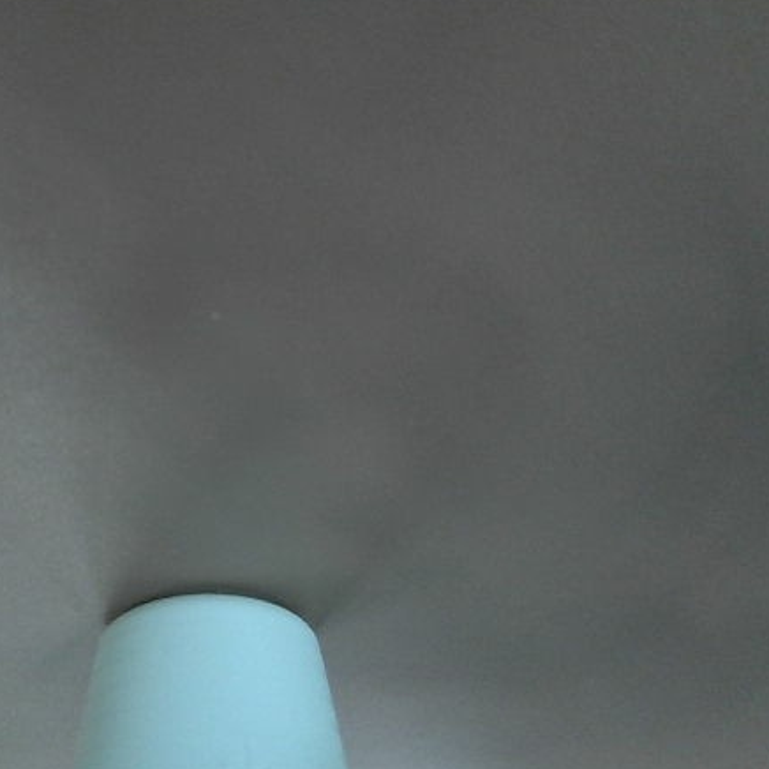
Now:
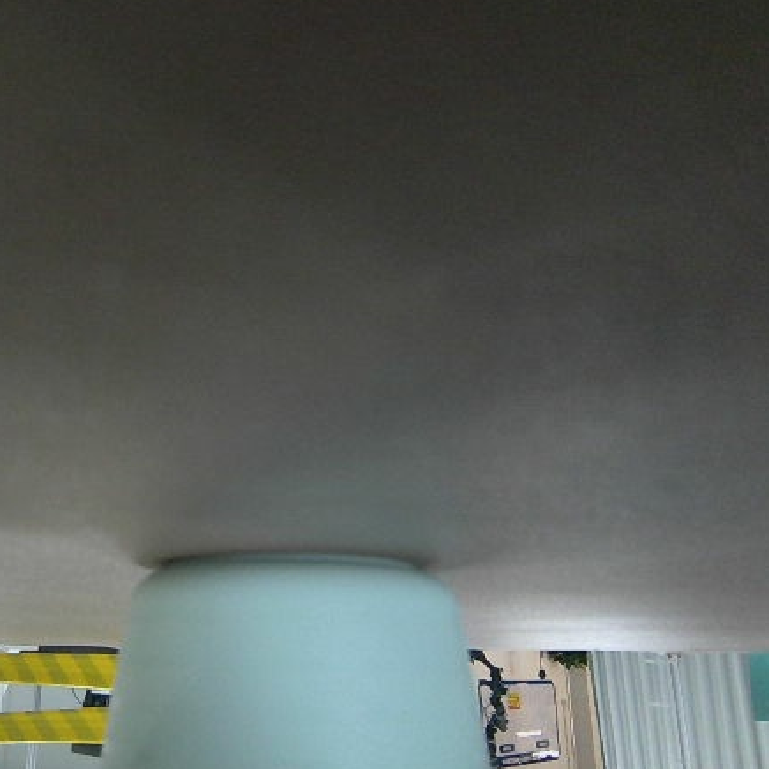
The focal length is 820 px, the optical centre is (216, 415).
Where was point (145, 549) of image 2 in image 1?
[96, 602]
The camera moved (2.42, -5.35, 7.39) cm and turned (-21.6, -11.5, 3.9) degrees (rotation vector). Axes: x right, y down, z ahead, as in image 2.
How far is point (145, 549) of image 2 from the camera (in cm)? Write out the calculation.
Match in image 1: (96, 602)
Lens distortion: small
Corrected for the turn = (96, 602) rotated by (21.6, 11.5, -3.9) degrees = (266, 290)
Parallax in y = 290 - 549 = -259 px
Pixels from centre = 290 - 415 = -125 px
Depth = (focal length × move down - pixels from centre × move ahead) / parallax = (820 × (-5.35) - (-125) × 7.39) / (-259) = (-4387 - (-923.75)) / (-259) = -3463.25 / (-259) = 13.4 cm
